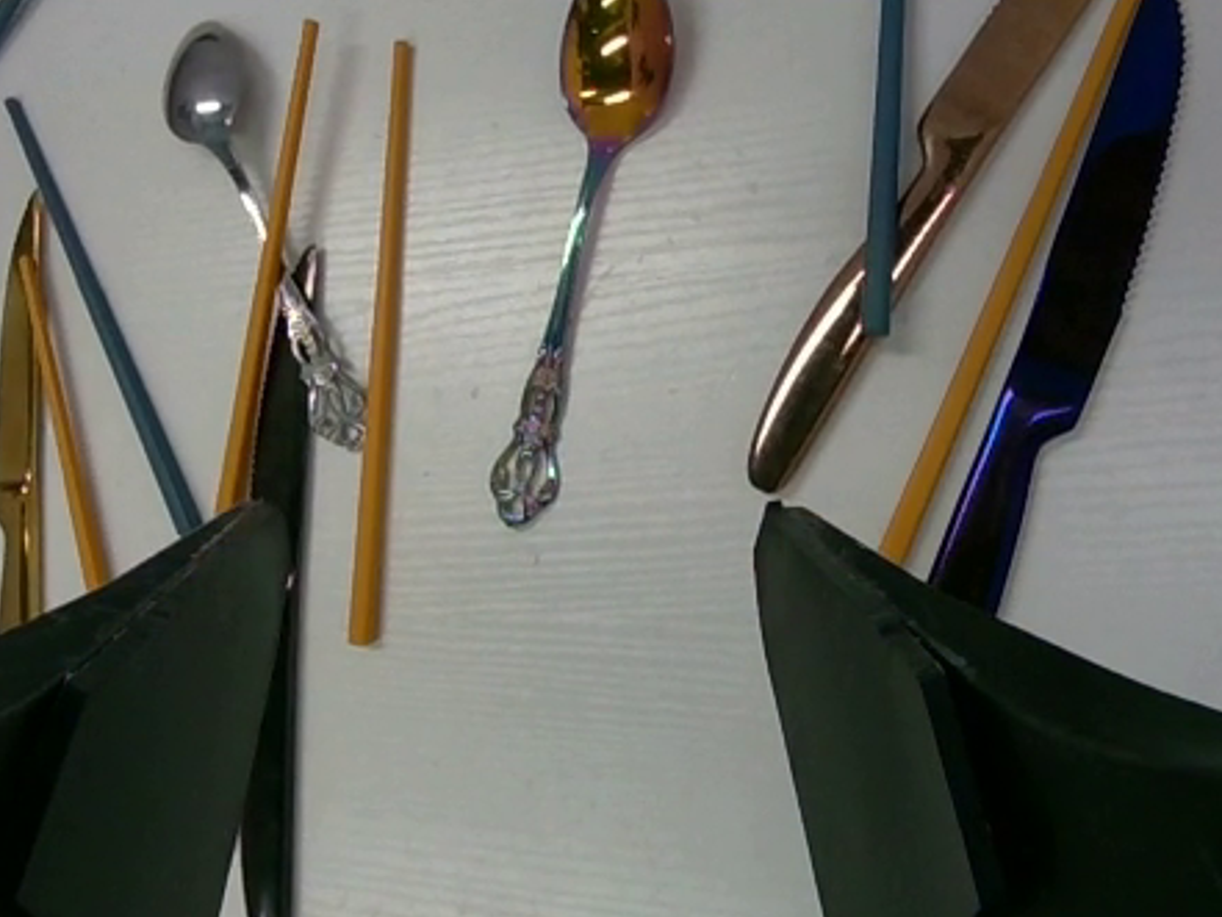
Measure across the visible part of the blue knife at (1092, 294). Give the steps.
True size: about 1.9 cm
Edges: (1044, 276), (1124, 306)
Size in pixels = sqrt((1124 - 1044)^2 + (306 - 276)^2) = 85 px
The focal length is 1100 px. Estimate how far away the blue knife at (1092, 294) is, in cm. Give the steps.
Depth = focal length * true size / size in pixels = 1100 * 1.9 / 85 = 24.6 cm
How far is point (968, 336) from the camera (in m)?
0.27
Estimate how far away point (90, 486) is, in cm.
37.5
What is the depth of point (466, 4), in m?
0.34
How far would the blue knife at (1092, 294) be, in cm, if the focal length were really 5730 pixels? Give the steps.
Depth = focal length * true size / size in pixels = 5730 * 1.9 / 85 = 128.1 cm
